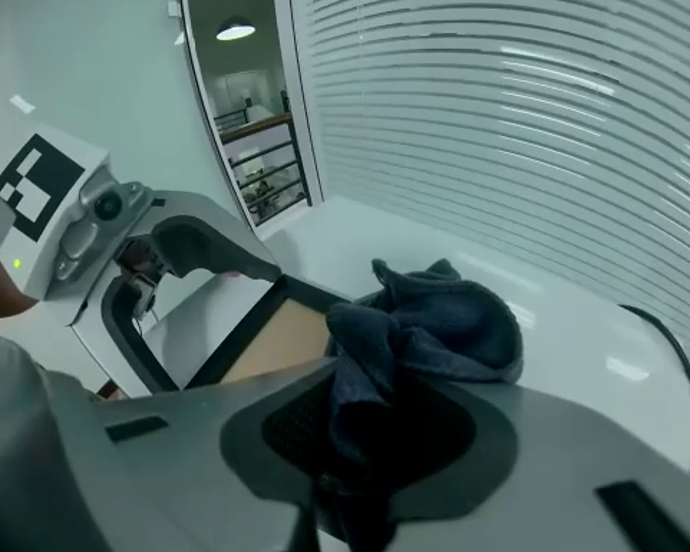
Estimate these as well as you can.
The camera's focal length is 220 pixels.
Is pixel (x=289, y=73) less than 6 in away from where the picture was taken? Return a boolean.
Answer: False
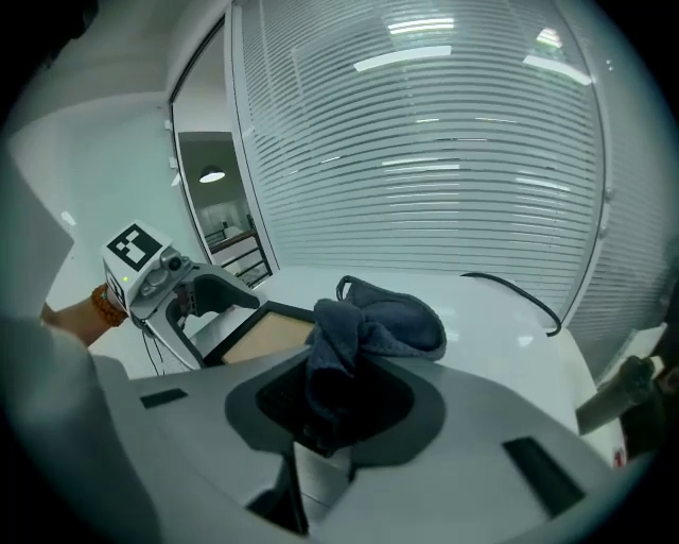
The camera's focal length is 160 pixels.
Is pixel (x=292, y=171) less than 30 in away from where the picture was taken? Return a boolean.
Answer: True
